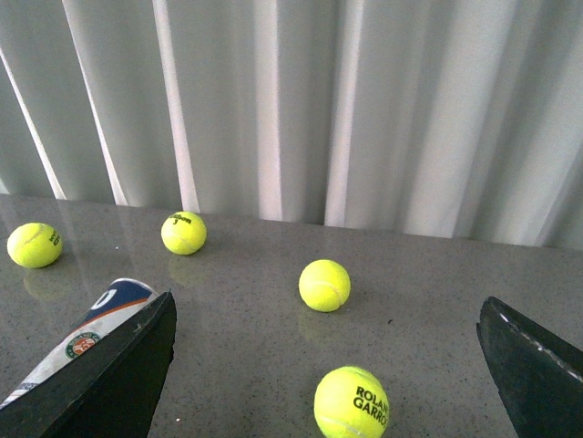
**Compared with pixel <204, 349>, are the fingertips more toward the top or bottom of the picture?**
top

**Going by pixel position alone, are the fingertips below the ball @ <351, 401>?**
no

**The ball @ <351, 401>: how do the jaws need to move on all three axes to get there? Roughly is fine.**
right 4 cm, then down 21 cm, then forward 11 cm

